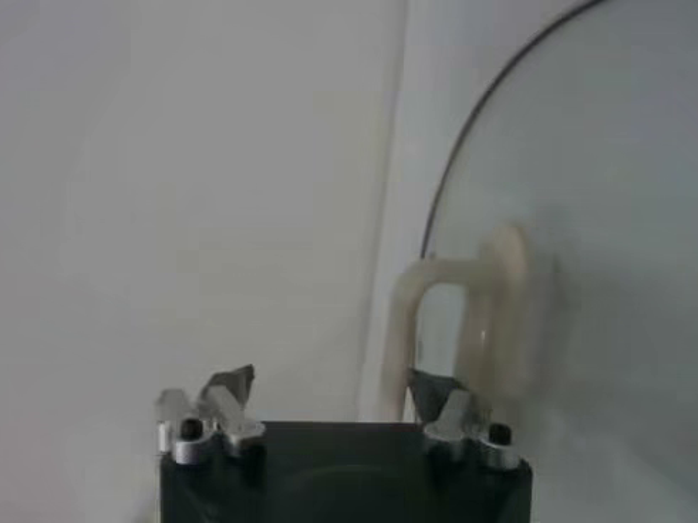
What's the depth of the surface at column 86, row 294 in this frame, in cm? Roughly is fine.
41 cm
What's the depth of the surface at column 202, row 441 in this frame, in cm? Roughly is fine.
14 cm
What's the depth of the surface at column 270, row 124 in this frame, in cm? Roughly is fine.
40 cm
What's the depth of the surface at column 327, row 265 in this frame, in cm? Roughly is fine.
45 cm
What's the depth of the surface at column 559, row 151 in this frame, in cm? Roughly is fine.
20 cm
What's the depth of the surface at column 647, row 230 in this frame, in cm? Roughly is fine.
15 cm
